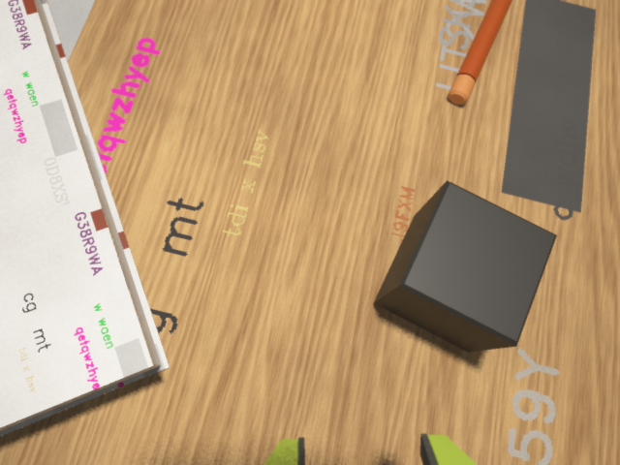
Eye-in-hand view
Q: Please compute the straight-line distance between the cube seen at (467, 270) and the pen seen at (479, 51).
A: Approximately 4.0 in.
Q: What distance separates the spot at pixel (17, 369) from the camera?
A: Approximately 5.2 in.
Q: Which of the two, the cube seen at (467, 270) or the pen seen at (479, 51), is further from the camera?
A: The pen.
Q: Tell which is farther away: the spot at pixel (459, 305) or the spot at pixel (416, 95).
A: The spot at pixel (416, 95).
